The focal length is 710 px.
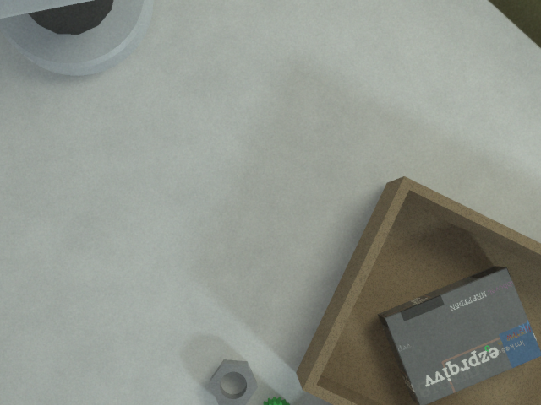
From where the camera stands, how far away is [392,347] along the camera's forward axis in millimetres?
658

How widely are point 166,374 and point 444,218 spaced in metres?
0.298

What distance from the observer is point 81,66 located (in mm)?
644

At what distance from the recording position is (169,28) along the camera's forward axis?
681mm

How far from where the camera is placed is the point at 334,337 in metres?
0.598

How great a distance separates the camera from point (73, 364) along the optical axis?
663mm

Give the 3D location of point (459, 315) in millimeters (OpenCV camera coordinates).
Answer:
(171, 103, 641)

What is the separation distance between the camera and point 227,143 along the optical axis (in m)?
0.678

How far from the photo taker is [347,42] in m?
0.687

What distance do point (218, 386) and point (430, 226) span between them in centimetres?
24.9

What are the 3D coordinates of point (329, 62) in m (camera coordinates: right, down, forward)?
(0.057, -0.135, 0.686)

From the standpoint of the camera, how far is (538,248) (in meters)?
0.608

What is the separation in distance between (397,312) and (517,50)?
28.4 centimetres

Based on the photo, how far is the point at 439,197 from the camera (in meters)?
0.607

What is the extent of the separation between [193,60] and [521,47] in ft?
1.051

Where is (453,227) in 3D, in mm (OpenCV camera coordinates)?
(175, 24, 679)

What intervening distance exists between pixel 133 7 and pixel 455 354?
42.7 cm

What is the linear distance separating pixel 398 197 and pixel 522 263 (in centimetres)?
16.5
